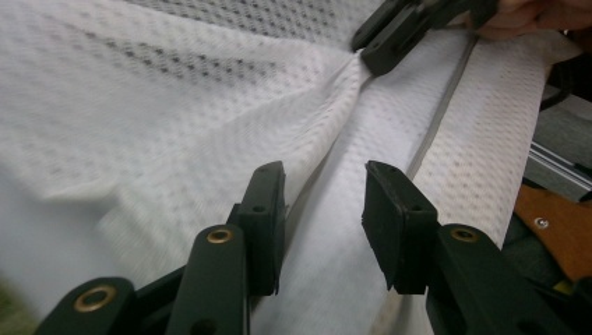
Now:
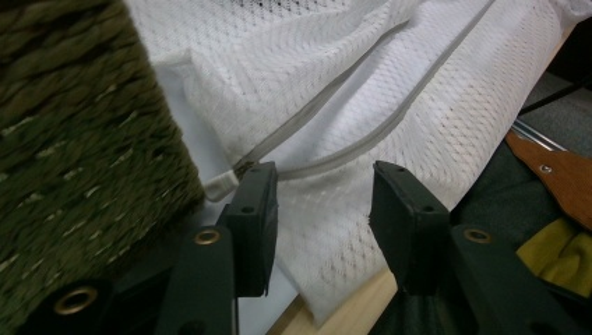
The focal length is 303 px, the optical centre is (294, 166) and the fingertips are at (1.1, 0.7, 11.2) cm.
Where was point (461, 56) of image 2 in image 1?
[449, 127]
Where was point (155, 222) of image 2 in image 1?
out of view
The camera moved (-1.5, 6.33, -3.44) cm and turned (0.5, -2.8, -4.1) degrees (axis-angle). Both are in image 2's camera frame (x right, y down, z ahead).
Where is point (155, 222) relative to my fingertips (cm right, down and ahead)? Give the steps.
Match in image 1: out of view, so can't triangulate
Estimated depth ~ 11.9 cm
Right of the camera = (x - centre x) * depth / focal length = (155 - 294) * 11.9 / 303 = -5.5 cm
Down from the camera = (y - centre y) * depth / focal length = (222 - 166) * 11.9 / 303 = 2.2 cm
Offset = (right, down, depth) - fingertips = (-5.5, 2.2, 11.9) - (1.1, 0.7, 11.2) = (-6.6, 1.5, 0.7) cm
If I closed now, would that point be between the fingertips? no
